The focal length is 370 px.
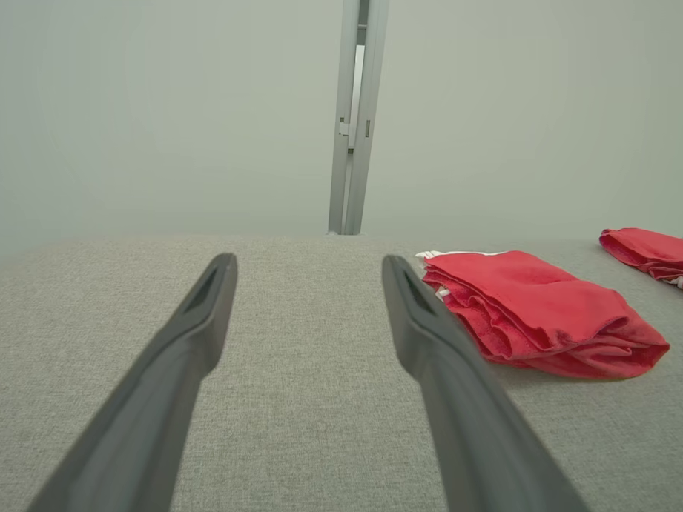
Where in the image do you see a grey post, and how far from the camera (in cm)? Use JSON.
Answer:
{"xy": [353, 141], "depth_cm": 79.0}

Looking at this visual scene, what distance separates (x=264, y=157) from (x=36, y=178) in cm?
50.4

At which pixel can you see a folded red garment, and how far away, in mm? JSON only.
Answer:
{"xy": [536, 310], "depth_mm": 293}

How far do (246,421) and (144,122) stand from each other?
2.262 ft

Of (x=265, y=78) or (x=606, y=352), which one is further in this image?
(x=265, y=78)

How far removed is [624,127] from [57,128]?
1.26 m

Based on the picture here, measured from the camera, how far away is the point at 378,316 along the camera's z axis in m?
0.35

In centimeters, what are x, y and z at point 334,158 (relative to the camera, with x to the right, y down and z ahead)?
(-1.5, -21.8, 80.5)

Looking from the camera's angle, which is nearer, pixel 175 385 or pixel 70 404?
pixel 175 385

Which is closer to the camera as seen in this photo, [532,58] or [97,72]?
[97,72]

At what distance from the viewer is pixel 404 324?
0.09 metres

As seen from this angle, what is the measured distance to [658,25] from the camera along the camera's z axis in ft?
2.59

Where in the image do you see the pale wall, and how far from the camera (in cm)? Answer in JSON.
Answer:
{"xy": [120, 104], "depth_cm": 67.2}

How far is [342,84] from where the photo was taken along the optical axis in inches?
29.03

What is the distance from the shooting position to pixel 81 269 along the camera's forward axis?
1.277 ft

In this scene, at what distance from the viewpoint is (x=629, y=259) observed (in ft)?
1.74

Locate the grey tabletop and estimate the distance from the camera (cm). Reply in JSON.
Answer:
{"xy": [10, 378], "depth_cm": 24.5}

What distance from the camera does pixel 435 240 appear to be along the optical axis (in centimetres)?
55.9

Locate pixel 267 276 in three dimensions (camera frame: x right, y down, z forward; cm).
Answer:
(-8.3, 2.2, 40.0)

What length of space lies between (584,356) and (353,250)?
0.890 ft

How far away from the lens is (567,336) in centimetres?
27.2
